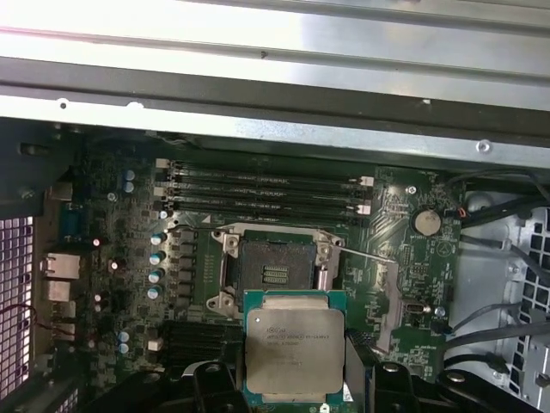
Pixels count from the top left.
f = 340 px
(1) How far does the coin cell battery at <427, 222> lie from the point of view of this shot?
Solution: around 263 millimetres
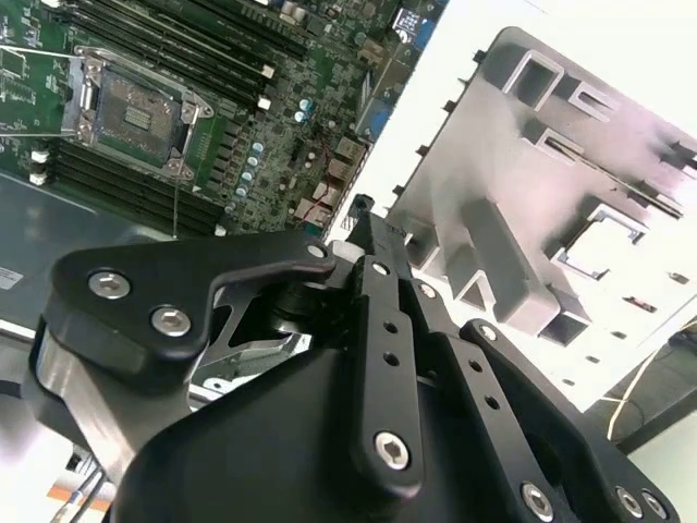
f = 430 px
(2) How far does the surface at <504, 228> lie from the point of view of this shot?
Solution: around 323 millimetres
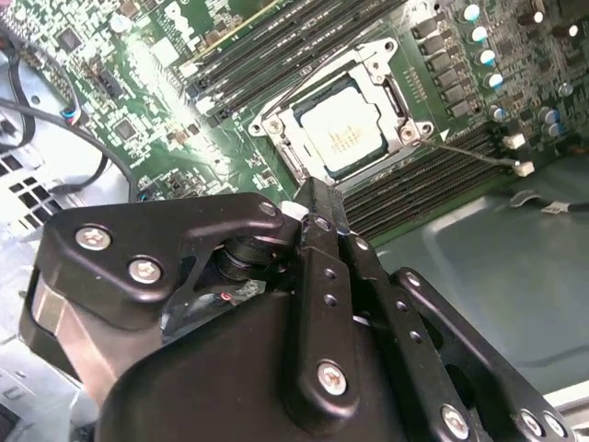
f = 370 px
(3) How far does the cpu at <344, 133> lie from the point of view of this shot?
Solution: around 231 millimetres
